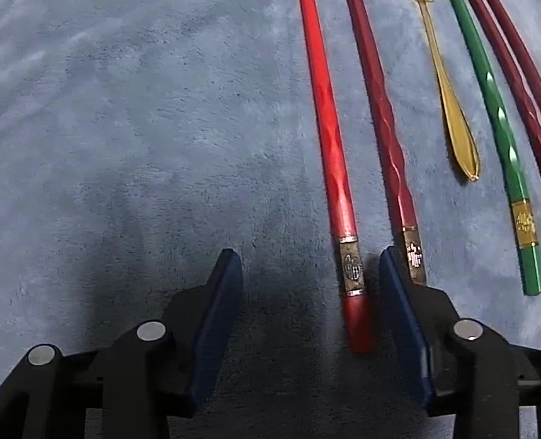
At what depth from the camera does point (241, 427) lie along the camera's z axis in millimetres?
119

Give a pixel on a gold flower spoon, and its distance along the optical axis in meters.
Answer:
(456, 126), 0.141 meters

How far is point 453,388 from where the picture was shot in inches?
2.60

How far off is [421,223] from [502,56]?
9.8 cm

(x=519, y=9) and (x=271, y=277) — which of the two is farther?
(x=519, y=9)

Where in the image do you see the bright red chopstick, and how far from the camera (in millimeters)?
(325, 124), 139 millimeters

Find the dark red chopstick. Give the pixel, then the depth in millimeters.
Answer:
(373, 80), 142 millimeters

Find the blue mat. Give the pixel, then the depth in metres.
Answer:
(87, 99), 0.137 metres

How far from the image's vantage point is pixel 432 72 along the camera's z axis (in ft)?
0.49

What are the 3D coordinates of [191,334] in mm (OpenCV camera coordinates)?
(-18, 26, 83)

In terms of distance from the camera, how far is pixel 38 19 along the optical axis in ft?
0.47

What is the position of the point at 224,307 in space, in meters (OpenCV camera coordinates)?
(-0.012, 0.024, 0.101)

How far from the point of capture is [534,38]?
15.9 cm

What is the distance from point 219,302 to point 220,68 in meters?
0.09

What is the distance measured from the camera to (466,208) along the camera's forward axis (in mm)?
138

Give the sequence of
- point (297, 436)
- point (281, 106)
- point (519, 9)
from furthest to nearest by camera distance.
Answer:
point (519, 9)
point (281, 106)
point (297, 436)

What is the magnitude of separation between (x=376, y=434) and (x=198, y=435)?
0.06 meters

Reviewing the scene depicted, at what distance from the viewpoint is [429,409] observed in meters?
0.07

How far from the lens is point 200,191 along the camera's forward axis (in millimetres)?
133

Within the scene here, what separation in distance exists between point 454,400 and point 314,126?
0.11 meters

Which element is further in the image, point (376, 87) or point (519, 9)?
point (519, 9)
